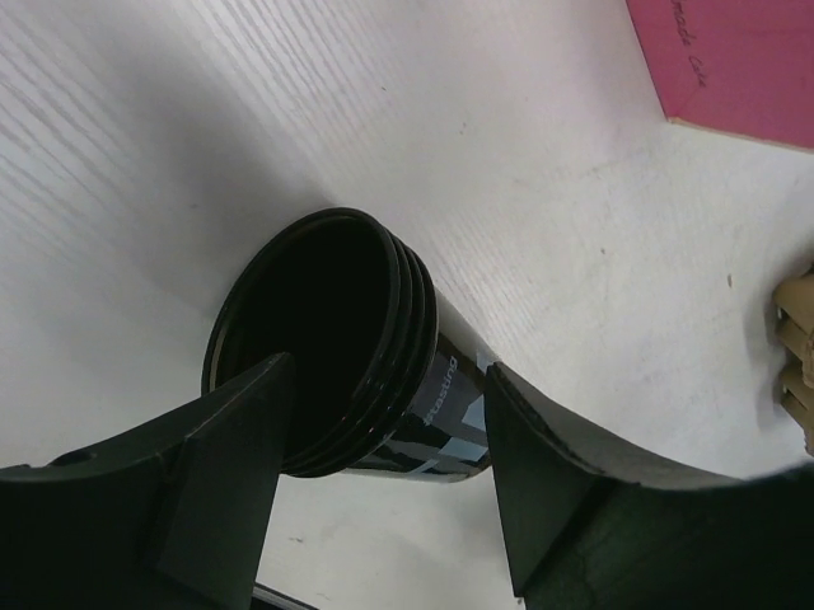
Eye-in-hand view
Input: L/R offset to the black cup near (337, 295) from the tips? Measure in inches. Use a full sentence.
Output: For the fingers to line up with the black cup near (337, 295), the hand should shift 0.7 in to the left.
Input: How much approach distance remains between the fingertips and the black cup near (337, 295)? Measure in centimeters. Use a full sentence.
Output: The approach-axis offset between the TCP and the black cup near (337, 295) is 3.3 cm.
